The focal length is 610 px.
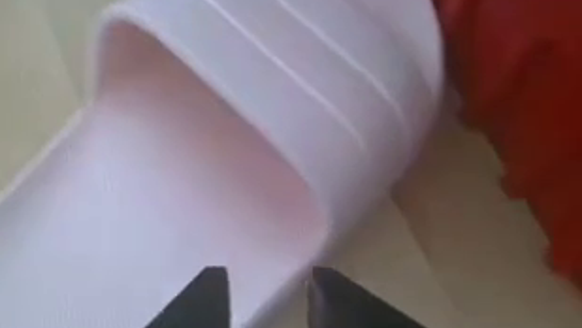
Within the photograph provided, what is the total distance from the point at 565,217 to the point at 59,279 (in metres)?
0.171

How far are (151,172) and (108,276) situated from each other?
0.127 feet

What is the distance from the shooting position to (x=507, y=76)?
0.222 metres

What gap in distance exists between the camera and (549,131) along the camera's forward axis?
0.213 m

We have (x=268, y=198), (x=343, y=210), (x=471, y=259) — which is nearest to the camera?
(x=343, y=210)

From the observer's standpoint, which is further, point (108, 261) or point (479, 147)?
point (479, 147)

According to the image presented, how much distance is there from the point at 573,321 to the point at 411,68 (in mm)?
109

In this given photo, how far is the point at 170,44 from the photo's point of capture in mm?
177

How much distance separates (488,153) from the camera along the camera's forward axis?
25.3 cm

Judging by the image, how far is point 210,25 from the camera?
0.607ft

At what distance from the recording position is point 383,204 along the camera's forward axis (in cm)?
23.5

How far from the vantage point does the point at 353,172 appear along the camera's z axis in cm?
18.3

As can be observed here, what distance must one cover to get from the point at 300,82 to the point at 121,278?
0.081m

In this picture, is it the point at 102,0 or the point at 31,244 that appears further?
the point at 102,0

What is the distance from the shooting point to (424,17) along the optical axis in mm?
235

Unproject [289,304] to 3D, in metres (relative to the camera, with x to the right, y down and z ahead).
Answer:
(-0.001, 0.049, 0.211)

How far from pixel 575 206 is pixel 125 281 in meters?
0.150

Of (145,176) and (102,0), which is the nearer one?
(145,176)

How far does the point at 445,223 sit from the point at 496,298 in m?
0.032

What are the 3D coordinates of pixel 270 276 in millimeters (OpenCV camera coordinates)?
(-7, 35, 190)

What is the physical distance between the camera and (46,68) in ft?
0.770

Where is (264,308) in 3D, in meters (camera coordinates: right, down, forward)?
(-0.008, 0.044, 0.184)

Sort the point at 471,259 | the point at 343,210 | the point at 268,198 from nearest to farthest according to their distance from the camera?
the point at 343,210 < the point at 268,198 < the point at 471,259
